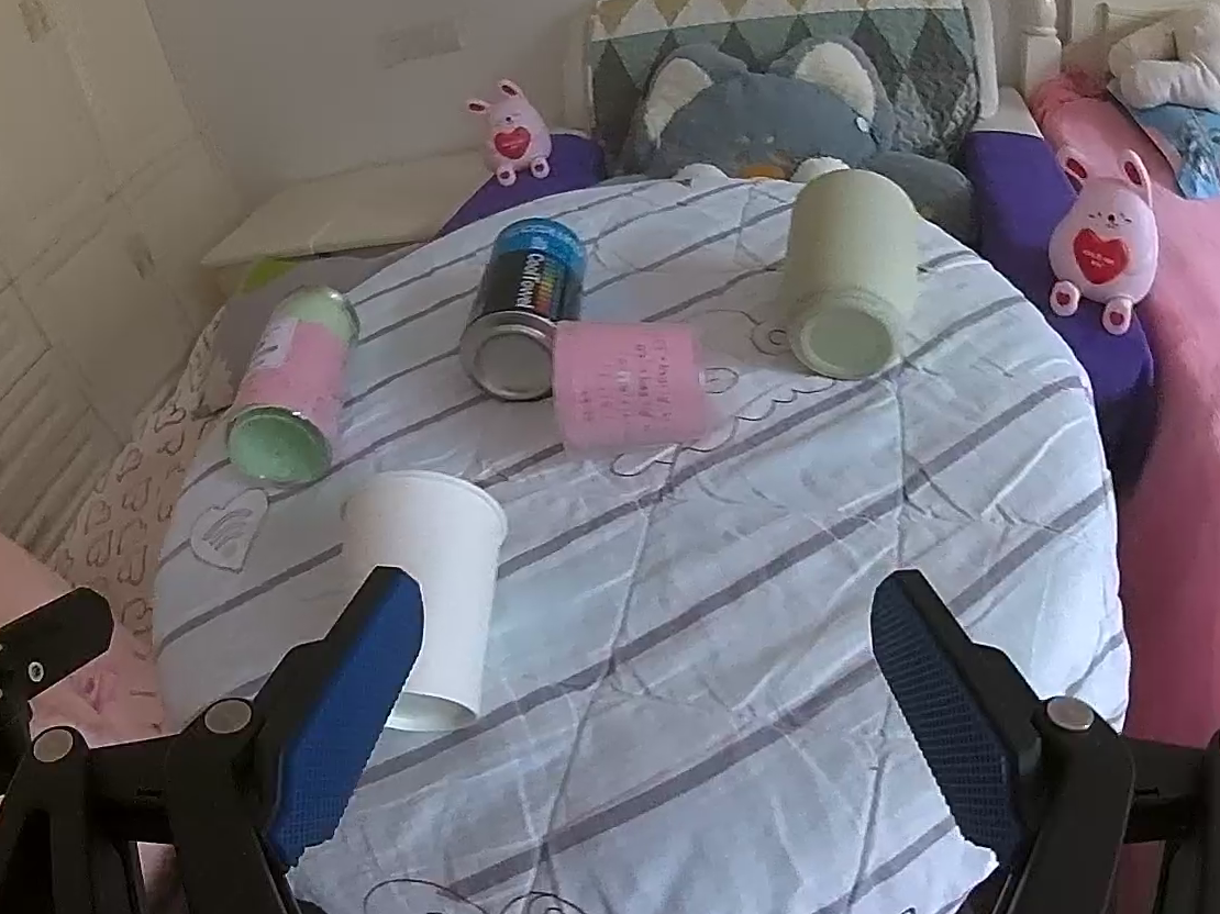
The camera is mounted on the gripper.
> After a horizontal flip of the image, would the small pink bunny toy located at [1105, 245] sit on the right side of the pink cup located at [629, 385]?
no
> Would the pink cup located at [629, 385] need a longer hook than the small pink bunny toy located at [1105, 245] to pull it in to the camera?
no
> Turned a quarter turn counterclockwise, would the small pink bunny toy located at [1105, 245] sit above the pink cup located at [629, 385] in the picture?
yes
> Suppose you list the objects from nearest to farthest relative to the camera. Is the pink cup located at [629, 385] listed later than the small pink bunny toy located at [1105, 245]?
no
